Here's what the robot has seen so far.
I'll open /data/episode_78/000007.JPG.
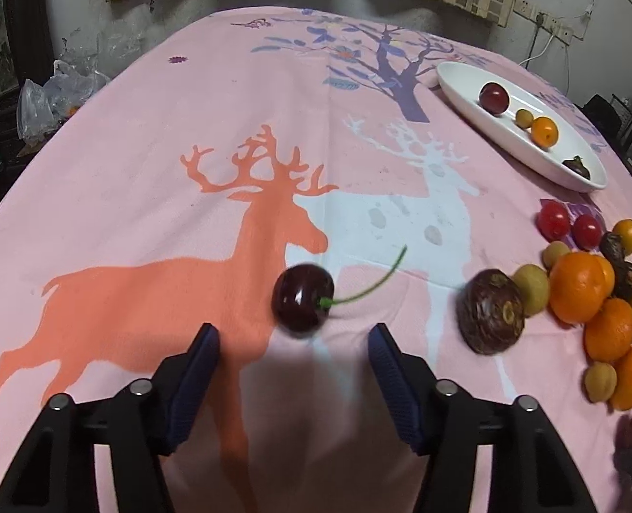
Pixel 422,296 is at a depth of 14.3 cm.
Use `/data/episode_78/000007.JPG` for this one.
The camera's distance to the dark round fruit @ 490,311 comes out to 12.0 cm.
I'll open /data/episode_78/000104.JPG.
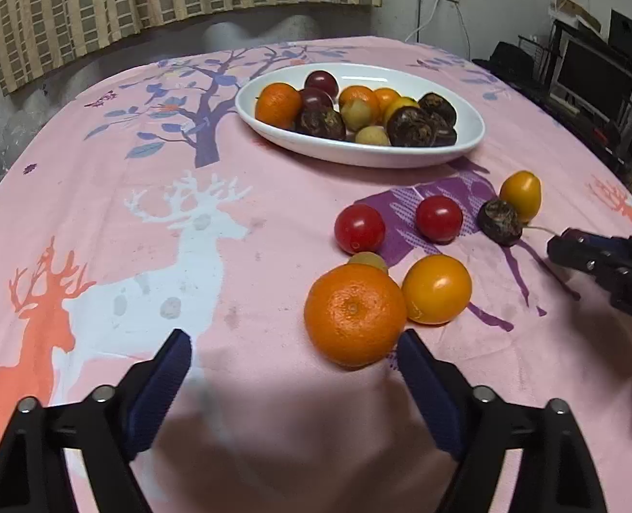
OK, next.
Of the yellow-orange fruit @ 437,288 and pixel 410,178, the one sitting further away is pixel 410,178.
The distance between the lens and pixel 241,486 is 9.5 cm.
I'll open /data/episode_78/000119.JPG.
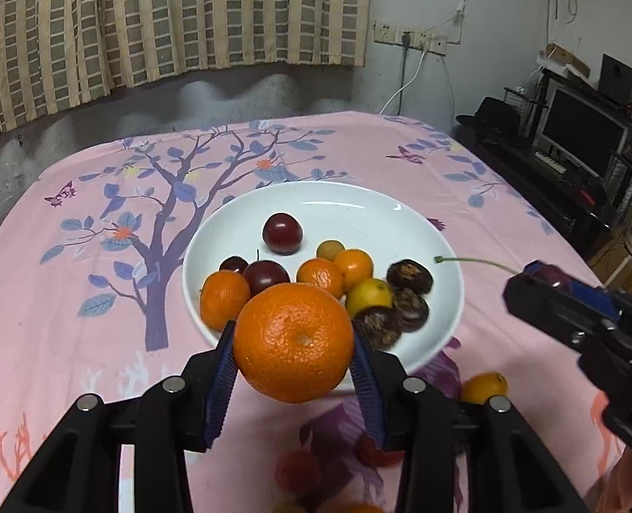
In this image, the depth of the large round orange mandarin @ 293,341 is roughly 9.3 cm.
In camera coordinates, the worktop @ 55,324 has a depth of 20.4 cm.
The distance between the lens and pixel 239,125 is 55.9 cm.
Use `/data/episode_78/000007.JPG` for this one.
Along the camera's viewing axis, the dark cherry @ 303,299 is 11.0 cm out.
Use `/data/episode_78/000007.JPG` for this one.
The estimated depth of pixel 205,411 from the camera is 9.8 cm.
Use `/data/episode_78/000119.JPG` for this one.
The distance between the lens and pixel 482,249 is 33.1 cm.
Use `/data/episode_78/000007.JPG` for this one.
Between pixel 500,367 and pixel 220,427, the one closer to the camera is pixel 220,427.
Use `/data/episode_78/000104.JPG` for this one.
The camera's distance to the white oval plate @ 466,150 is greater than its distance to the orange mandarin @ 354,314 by 9.2 cm.
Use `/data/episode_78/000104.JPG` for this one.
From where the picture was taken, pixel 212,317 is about 15.0 cm away.
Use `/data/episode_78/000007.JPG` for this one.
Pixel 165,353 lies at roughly 10.9 cm from the camera.
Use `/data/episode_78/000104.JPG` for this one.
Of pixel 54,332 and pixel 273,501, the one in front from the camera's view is pixel 273,501.
